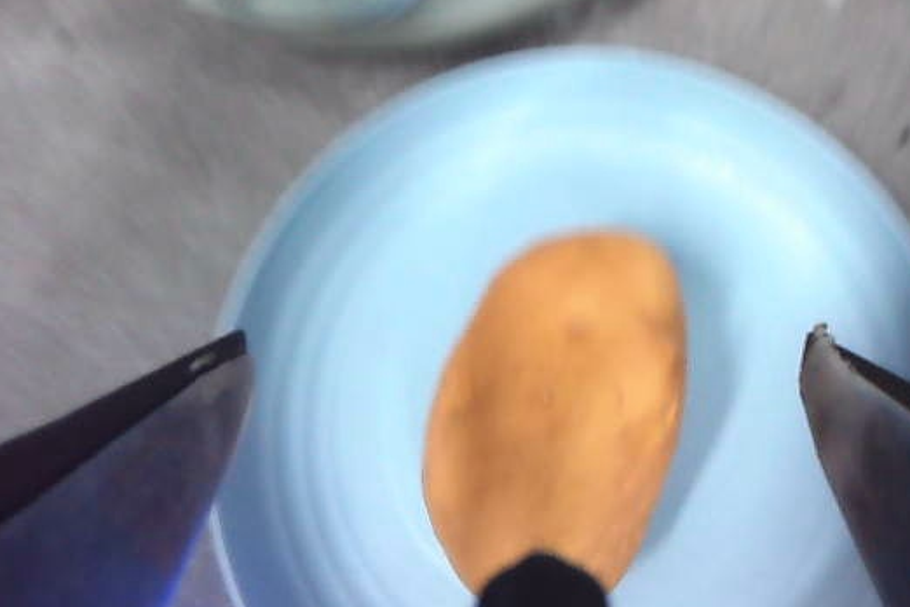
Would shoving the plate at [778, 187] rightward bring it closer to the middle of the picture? No
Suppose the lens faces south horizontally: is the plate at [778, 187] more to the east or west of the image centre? West
